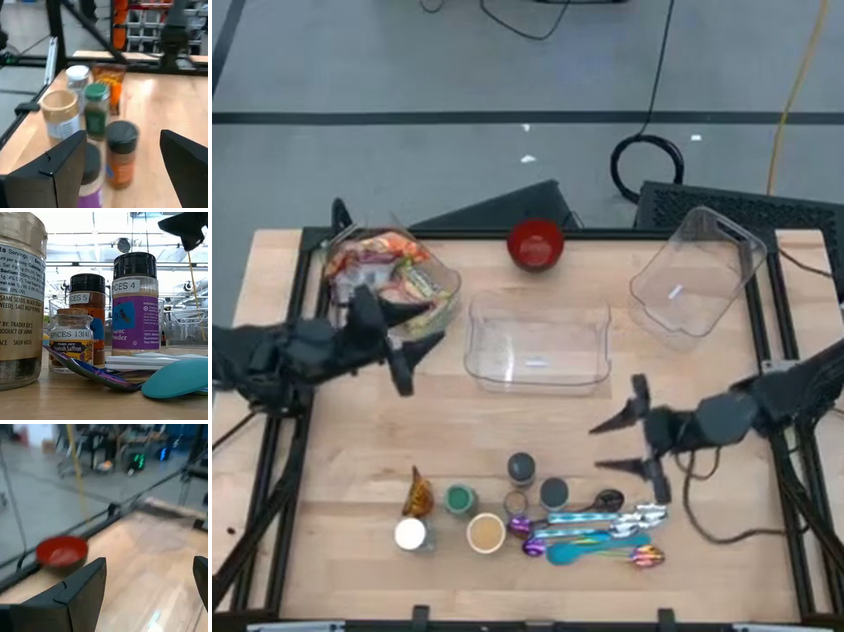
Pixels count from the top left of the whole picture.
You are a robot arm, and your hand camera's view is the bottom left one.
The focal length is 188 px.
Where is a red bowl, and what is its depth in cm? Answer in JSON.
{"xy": [62, 551], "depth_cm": 43.8}
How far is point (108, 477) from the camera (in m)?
4.249
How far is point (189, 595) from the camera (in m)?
0.413
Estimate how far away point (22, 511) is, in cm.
243.1
